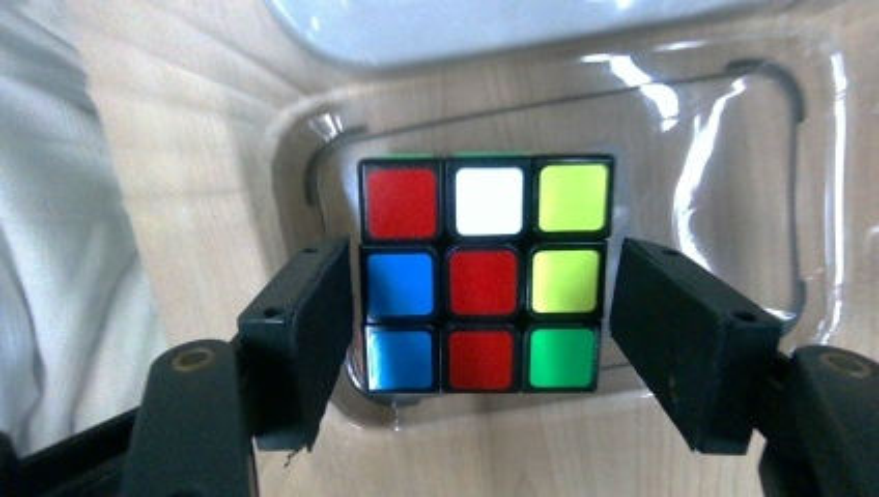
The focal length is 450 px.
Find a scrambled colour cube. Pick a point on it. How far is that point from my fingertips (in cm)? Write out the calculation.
Where the fingertips would meet: at (474, 274), depth ≈ 11.2 cm
Scrambled colour cube: at (481, 276), depth ≈ 8.6 cm
Ahead = object depth − fingertip depth = 8.6 − 11.2 = -2.6 cm
Right of the fingertips ≈ -0.1 cm
Down from the fingertips ≈ -0.1 cm
Straight-line distance = √(ahead² + right² + down²) = √((-2.6)² + (-0.1)² + (-0.1)²) = 2.6 cm
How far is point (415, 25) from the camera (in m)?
0.144
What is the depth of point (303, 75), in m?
0.148
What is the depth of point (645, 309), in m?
0.090
